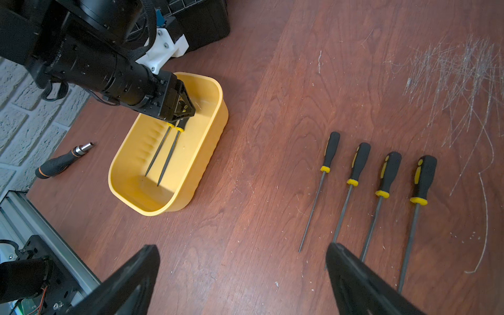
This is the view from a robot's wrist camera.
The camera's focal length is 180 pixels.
- gripper lateral delta to the storage box located at (209, 153): Left by 2.6 inches.
- range to the storage box located at (209, 153): 12.8 inches.
